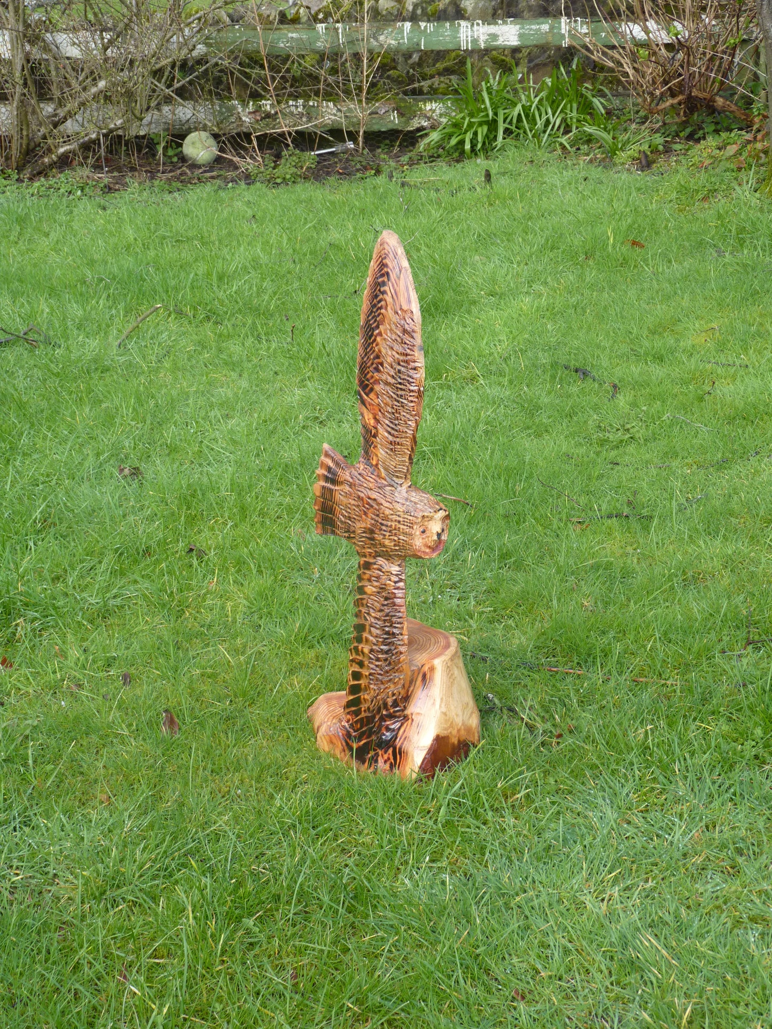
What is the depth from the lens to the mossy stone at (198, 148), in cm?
835.2
